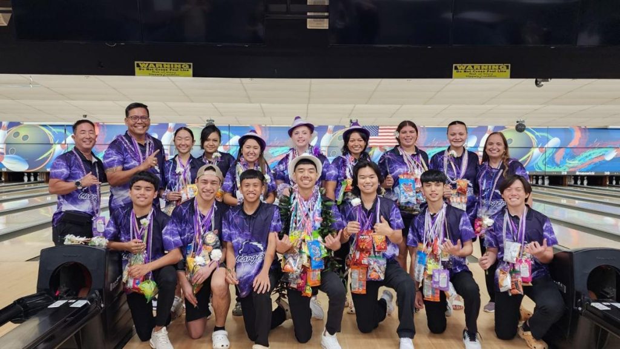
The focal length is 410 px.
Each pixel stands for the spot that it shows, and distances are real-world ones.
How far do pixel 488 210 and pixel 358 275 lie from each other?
3.62ft

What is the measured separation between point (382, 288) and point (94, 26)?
105 inches

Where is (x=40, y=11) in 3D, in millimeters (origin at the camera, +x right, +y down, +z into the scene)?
(-1631, -983, 2465)

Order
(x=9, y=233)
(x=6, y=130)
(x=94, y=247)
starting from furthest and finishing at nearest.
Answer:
(x=6, y=130), (x=9, y=233), (x=94, y=247)

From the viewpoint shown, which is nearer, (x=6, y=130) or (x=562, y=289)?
(x=562, y=289)

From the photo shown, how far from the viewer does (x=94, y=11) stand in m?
2.46

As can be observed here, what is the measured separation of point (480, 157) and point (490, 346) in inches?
341

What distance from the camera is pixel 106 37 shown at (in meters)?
2.52

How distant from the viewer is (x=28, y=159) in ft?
37.8

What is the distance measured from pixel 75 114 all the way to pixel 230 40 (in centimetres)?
779

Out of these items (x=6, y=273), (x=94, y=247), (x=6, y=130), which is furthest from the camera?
(x=6, y=130)

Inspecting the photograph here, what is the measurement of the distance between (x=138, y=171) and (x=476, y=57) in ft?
8.12

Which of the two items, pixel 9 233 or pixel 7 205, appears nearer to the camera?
pixel 9 233

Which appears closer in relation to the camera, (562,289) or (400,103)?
(562,289)

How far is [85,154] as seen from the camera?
2613mm

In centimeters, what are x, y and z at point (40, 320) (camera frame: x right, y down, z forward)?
(-113, 61, 170)

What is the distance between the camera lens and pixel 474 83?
18.1 ft

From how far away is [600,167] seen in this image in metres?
11.4

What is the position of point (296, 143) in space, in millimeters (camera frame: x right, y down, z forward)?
(-89, -199, 2648)

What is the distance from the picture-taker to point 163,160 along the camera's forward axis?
292cm

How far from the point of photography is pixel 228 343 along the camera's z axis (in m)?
2.21

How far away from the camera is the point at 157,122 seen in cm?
1009

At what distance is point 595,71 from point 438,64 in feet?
3.76
